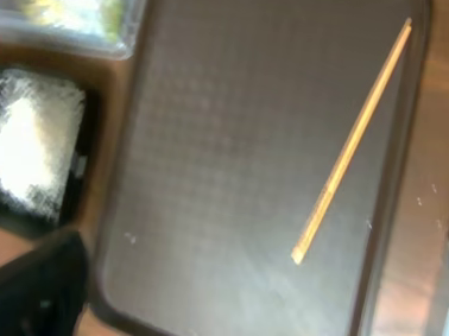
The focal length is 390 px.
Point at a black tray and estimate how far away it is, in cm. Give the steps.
Location: (274, 32)
Edges: (126, 124), (398, 177)
Size in pixels = sqrt((398 - 126)^2 + (177 - 124)^2) = 277 px
Real size: about 29.8 cm
Depth = focal length * real size / size in pixels = 390 * 29.8 / 277 = 42.0 cm
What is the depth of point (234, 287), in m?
0.381
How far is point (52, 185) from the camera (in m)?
0.464
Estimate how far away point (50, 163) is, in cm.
47.0
